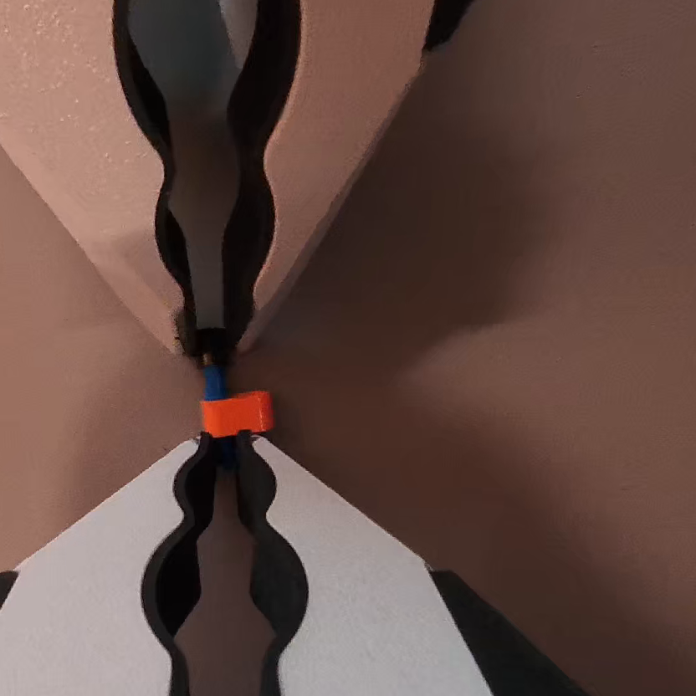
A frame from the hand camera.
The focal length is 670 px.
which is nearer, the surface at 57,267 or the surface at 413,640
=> surface at 413,640
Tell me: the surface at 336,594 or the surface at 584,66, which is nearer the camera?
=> surface at 336,594
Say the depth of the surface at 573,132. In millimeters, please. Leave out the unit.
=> 164
